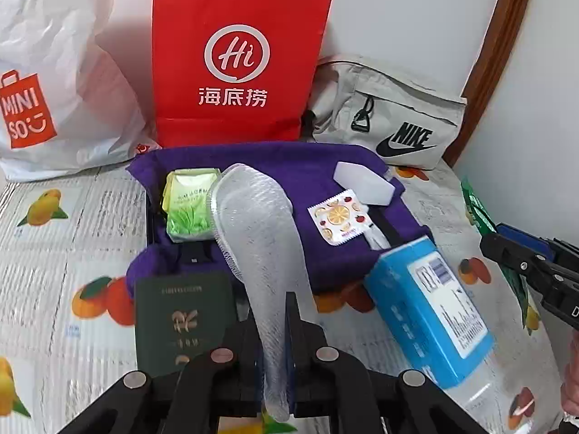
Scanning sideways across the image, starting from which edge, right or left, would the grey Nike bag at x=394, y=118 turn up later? left
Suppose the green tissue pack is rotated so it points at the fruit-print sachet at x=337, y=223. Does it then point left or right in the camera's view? right
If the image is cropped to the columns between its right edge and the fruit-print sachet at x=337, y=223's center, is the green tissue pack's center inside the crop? no
